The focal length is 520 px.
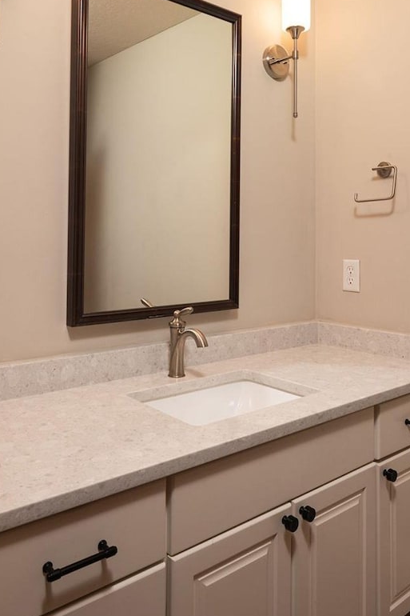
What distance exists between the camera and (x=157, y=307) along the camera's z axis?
1582 millimetres

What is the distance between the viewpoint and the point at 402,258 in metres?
1.80

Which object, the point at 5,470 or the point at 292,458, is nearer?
the point at 5,470

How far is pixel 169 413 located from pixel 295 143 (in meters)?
1.17

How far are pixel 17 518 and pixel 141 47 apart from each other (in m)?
1.28

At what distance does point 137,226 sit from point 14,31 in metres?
0.58

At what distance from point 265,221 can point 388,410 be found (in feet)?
2.66

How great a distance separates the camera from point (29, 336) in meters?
1.37

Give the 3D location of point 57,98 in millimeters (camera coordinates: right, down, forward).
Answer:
(-393, -558, 1363)

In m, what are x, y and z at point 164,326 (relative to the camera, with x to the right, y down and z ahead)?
(-0.13, 0.06, 1.64)

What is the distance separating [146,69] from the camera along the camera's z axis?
1.50m

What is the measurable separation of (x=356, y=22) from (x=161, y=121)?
93 cm

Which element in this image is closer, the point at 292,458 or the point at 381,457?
the point at 292,458

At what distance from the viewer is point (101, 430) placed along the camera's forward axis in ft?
3.60

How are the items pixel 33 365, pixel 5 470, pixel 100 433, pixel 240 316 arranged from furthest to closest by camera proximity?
pixel 240 316, pixel 33 365, pixel 100 433, pixel 5 470

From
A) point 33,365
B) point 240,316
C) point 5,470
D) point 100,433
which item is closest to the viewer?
point 5,470

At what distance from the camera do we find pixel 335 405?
1280mm

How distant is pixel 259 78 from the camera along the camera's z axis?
72.0 inches

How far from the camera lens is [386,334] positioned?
1.84 m

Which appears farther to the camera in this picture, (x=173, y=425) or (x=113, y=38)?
(x=113, y=38)

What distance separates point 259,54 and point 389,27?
0.47m

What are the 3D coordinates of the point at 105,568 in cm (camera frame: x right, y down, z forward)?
(-17, 44, 92)

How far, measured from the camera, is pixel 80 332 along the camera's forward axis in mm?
1463
